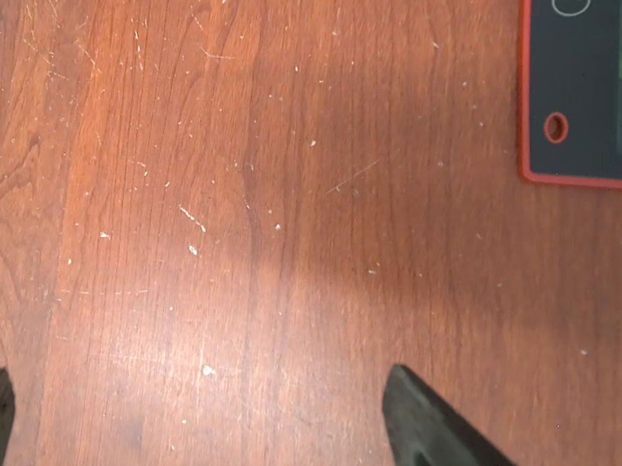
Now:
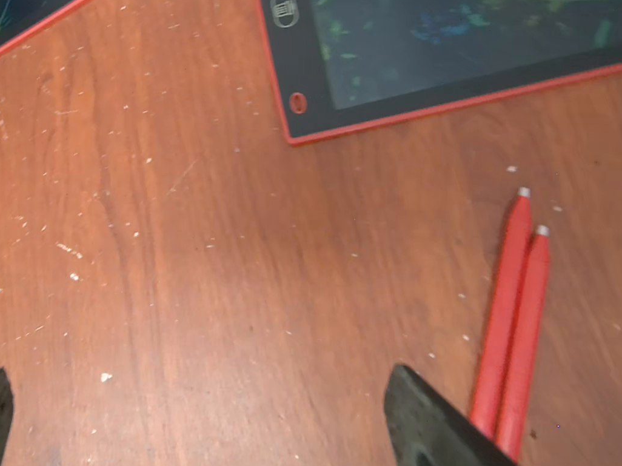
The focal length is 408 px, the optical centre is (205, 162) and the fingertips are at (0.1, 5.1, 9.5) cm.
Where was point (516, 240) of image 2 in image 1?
out of view
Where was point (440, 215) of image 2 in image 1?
out of view
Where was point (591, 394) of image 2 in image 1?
out of view
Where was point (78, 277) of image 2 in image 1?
[197, 252]
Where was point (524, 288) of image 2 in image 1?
out of view
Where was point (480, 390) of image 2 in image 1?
out of view
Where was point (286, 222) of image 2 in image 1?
[489, 276]
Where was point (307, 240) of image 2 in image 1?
[514, 310]
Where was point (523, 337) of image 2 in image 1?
out of view
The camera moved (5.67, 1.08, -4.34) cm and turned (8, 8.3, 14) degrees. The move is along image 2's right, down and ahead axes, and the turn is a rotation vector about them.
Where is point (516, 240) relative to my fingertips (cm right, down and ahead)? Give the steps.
Same point in image 1: out of view, so can't triangulate
Depth ≈ 18.4 cm
Right of the camera ≈ 14.1 cm
Down from the camera ≈ 3.3 cm
From the fingertips = (right, down, depth) − fingertips = (14.1, 3.3, 18.4) − (0.1, 5.1, 9.5) = (14.0, -1.8, 8.9) cm
Between the fingers? no
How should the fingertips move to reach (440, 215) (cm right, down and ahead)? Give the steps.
Same point in image 1: out of view, so can't triangulate
Depth ≈ 19.9 cm
Right of the camera ≈ 11.5 cm
Down from the camera ≈ 2.4 cm
From the fingertips = (right, down, depth) − fingertips = (11.5, 2.4, 19.9) − (0.1, 5.1, 9.5) = (11.4, -2.7, 10.4) cm
Between the fingers? no
